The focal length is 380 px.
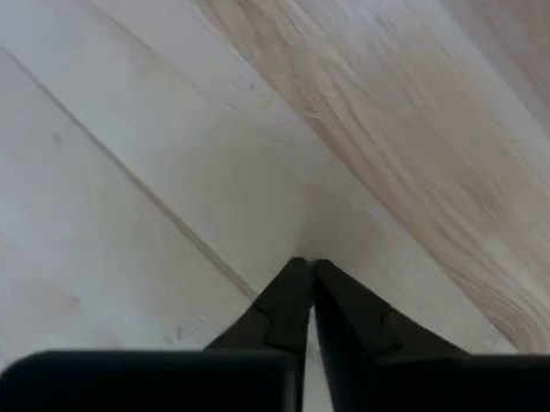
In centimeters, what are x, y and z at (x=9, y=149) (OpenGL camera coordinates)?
(-6.8, 1.4, -9.8)

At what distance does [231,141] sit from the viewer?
92 millimetres

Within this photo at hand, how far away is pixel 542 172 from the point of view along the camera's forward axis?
0.295ft

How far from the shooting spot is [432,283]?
9.8cm

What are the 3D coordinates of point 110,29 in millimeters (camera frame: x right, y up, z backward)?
(-38, 41, -88)

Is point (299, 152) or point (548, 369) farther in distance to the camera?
point (299, 152)

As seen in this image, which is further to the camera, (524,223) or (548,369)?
(524,223)

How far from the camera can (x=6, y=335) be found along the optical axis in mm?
109

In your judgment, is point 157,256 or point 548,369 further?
point 157,256

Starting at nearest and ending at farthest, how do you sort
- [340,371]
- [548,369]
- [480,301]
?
[548,369] < [340,371] < [480,301]

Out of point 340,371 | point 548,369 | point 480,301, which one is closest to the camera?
point 548,369

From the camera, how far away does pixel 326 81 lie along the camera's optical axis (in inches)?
3.52

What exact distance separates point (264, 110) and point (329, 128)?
0.63 inches

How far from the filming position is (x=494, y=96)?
8.6 centimetres

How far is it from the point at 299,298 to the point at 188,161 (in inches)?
1.68

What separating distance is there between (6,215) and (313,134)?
0.084m

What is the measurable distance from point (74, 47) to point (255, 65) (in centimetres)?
4.4

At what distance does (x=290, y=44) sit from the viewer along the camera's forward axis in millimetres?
88

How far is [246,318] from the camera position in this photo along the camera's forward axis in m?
0.069

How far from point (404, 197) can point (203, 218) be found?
1.98 inches

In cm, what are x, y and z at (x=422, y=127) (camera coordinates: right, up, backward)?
(3.4, 1.8, -8.9)

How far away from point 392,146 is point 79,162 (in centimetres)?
7.8

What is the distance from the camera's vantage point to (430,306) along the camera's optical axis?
0.328 ft
